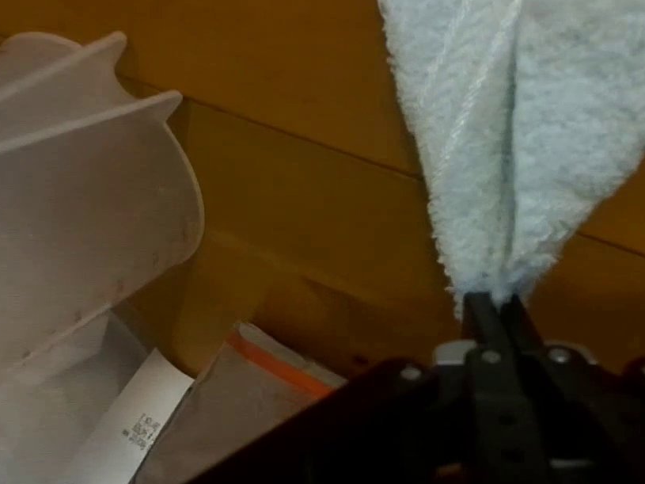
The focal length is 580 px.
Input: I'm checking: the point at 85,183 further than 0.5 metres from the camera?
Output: No.
